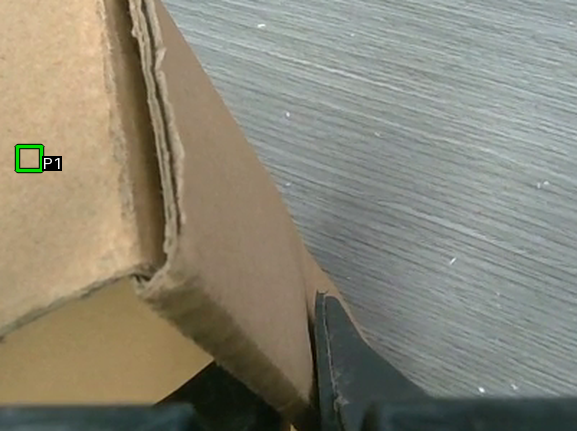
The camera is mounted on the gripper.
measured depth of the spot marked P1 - 6.2cm.
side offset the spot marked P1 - Left 2.9cm.
